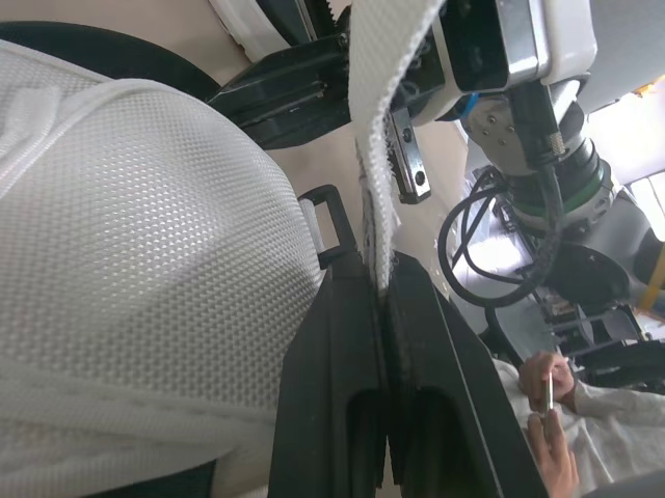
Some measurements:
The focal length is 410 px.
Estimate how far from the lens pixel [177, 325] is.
71 millimeters
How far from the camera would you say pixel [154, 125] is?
90 millimeters
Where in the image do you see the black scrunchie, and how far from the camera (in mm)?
no black scrunchie in view
